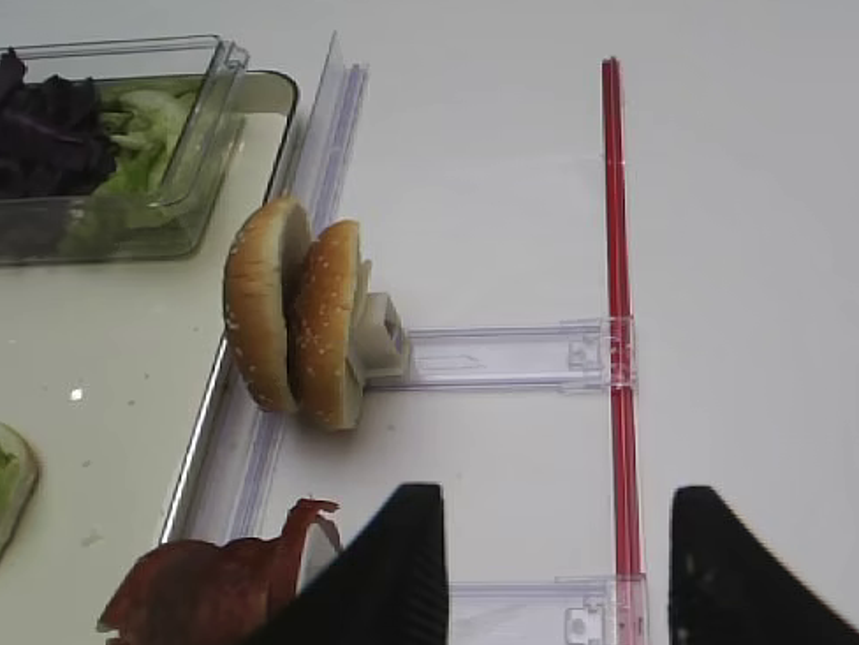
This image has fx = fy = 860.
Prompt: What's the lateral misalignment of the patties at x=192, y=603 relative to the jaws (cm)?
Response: 12.3 cm to the left.

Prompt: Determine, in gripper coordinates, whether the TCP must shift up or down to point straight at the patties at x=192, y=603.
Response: Down.

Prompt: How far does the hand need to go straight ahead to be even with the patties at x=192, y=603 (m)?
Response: 0.133 m.

